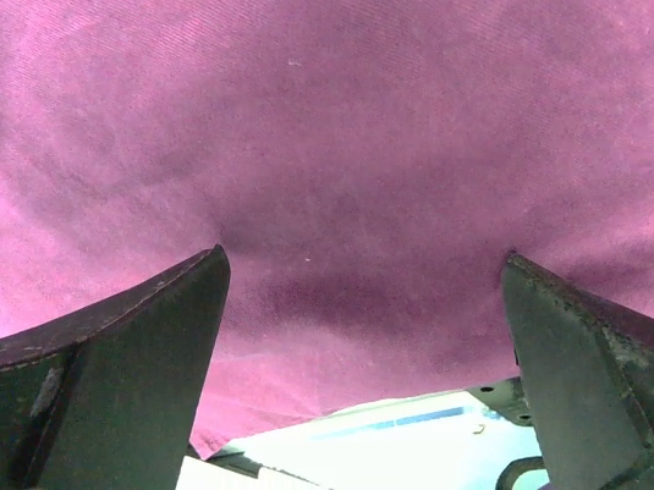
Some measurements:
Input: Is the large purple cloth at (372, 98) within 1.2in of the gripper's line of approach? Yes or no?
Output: No.
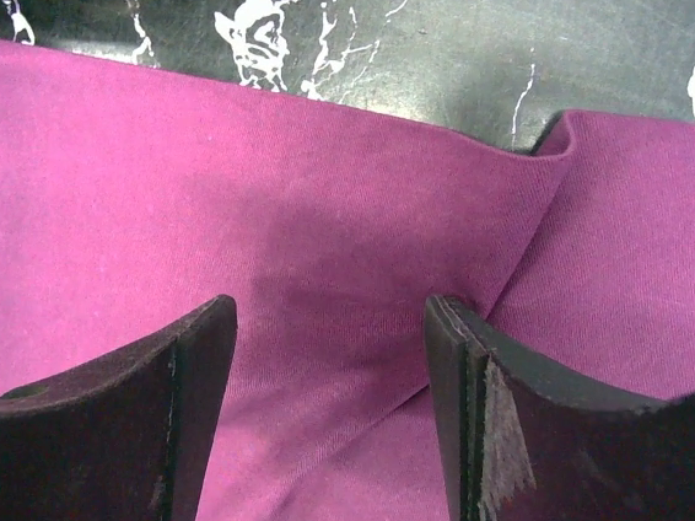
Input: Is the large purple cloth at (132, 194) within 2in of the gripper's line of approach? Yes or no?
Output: No.
